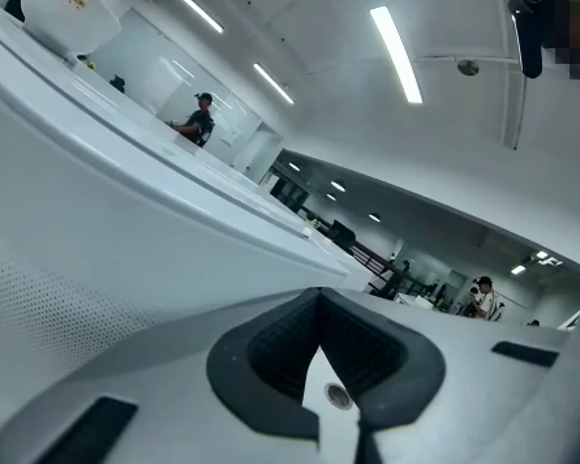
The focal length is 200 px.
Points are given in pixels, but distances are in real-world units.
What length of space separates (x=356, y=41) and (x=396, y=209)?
3.571m

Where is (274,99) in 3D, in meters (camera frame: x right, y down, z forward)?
(-0.530, -3.628, 4.698)

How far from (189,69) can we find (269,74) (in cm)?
197.8

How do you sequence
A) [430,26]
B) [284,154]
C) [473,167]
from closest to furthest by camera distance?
[430,26] → [473,167] → [284,154]

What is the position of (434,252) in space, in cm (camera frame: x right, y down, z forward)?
(318.7, 57.2, 374.9)

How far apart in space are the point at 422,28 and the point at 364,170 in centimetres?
253.5

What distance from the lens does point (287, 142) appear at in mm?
5104

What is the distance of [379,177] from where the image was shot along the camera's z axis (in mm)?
3182

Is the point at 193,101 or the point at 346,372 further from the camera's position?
the point at 193,101

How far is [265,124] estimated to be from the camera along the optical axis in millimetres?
4999

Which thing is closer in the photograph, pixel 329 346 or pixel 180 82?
pixel 329 346

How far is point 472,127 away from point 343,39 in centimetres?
262.4

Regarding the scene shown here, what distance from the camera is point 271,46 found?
3275 millimetres

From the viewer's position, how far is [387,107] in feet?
9.776

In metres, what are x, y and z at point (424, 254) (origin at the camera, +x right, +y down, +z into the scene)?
(3.011, 0.627, 3.911)

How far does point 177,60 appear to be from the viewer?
320.8 centimetres

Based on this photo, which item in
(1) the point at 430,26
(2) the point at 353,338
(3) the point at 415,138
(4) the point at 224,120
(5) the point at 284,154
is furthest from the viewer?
(5) the point at 284,154

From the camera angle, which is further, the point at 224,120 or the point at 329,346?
the point at 224,120

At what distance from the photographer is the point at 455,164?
2.274 meters

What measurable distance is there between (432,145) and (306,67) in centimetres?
328.3

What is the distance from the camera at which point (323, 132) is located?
13.938 feet

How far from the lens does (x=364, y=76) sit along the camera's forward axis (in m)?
2.674

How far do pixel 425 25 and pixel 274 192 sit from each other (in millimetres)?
3609
